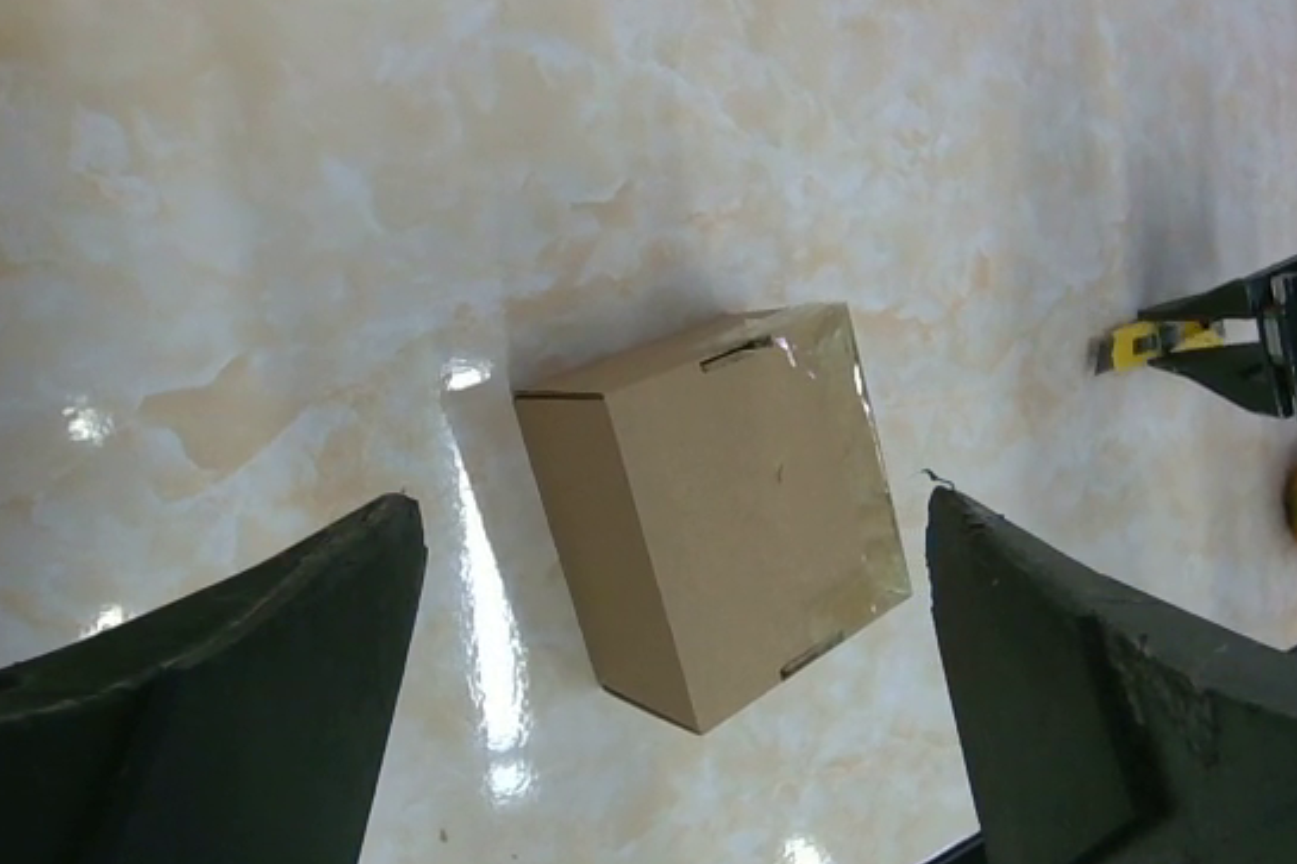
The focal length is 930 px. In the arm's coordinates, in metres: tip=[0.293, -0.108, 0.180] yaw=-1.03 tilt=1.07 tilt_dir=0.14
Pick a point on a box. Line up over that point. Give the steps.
Box: pixel (707, 465)
Where the gripper would land: (360, 488)
Gap right in the picture ≈ 0.087 m
Gap up in the picture ≈ 0.007 m
Picture right, in the arm's axes = (cos(yaw), sin(yaw)) = (cos(-1.03), sin(-1.03)) = (0.515, -0.857)
Picture up, in the arm's axes = (-sin(yaw), cos(yaw)) = (0.857, 0.515)
Move = gap right * picture right + gap up * picture up = 0.087 * (0.515, -0.857) + 0.007 * (0.857, 0.515) = (0.051, -0.071) m
Goal = tip + move = (0.293, -0.108) + (0.051, -0.071) = (0.344, -0.179) m
Length of the move = sqrt(0.051^2 + (-0.071)^2) = 0.087 m
Already lined up (within 0.02 m)? 0.087 >= 0.02, so no
